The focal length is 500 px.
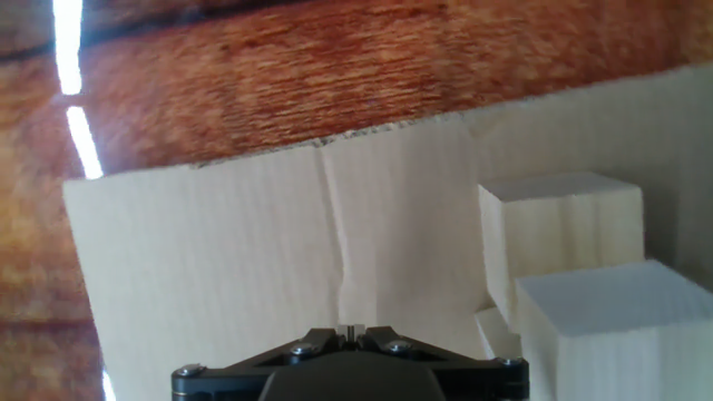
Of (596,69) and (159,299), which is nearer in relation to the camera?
(596,69)

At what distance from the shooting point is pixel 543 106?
27.2 centimetres

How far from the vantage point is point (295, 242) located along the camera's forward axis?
0.287 metres

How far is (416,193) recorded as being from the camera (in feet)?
0.920

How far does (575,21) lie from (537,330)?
167 mm

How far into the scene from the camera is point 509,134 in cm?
27.4

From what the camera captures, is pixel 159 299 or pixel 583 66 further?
pixel 159 299

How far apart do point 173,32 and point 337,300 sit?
174 millimetres

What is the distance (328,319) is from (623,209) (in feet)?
0.544

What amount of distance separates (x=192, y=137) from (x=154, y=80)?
37 millimetres

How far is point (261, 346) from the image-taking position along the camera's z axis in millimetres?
296

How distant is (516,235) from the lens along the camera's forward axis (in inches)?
8.69

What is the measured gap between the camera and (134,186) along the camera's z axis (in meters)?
0.286

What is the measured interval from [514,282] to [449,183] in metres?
0.073

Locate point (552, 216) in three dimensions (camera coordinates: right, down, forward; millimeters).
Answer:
(83, 9, 218)

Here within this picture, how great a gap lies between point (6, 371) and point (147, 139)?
175 millimetres

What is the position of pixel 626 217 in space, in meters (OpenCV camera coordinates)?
(0.114, 0.009, 0.217)

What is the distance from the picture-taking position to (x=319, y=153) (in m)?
0.279

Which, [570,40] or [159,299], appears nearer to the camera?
[570,40]

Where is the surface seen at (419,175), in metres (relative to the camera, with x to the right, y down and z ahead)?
(0.033, -0.011, 0.279)

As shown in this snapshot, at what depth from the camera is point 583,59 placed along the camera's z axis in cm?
27.2
